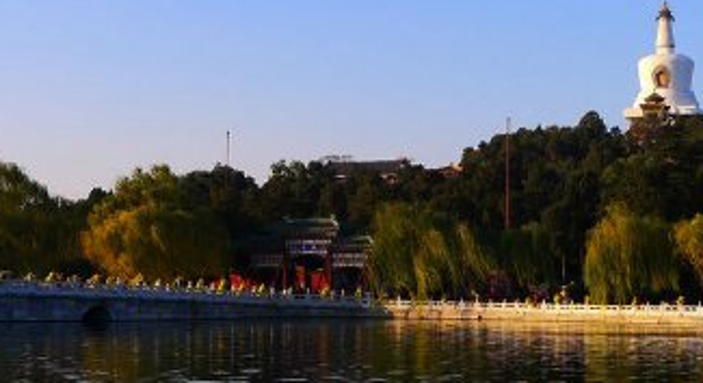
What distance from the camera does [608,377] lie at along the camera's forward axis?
34158mm

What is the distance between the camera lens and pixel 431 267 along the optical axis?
77766mm

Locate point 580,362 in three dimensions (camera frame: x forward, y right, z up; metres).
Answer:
(39.84, 6.76, -5.04)

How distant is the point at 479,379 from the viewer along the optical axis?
111 ft

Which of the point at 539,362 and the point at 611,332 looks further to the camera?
the point at 611,332

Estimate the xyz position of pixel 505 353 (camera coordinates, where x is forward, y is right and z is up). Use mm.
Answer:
(44448, 5037, -5322)

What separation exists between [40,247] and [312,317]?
1552 cm

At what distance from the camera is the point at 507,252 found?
259ft

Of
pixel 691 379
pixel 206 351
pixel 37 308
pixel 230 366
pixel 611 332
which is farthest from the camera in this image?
pixel 37 308

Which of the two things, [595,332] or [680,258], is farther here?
[680,258]

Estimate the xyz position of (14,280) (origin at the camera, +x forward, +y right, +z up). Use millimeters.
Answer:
(72645, -17761, -4682)

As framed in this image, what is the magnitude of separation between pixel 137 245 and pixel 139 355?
35469mm

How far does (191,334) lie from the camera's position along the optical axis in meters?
59.7

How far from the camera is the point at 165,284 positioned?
78571mm

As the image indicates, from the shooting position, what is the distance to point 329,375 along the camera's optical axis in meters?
35.8

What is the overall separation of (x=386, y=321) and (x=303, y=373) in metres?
38.8

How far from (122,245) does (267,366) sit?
42574 mm

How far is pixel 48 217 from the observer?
249ft

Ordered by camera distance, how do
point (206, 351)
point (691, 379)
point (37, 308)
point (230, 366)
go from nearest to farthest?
point (691, 379), point (230, 366), point (206, 351), point (37, 308)

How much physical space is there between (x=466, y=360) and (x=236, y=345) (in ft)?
40.5

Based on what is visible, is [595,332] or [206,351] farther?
[595,332]

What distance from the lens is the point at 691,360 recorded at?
4028cm

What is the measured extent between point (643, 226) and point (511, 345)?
23.3 metres
